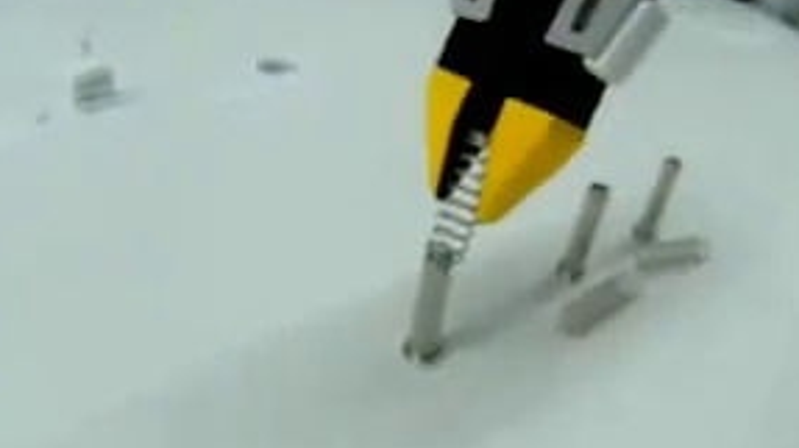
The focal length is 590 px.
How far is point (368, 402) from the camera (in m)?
0.235
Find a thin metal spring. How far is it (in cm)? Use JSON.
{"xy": [457, 210], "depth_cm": 22.2}
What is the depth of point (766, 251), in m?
0.386
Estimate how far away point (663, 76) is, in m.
0.672
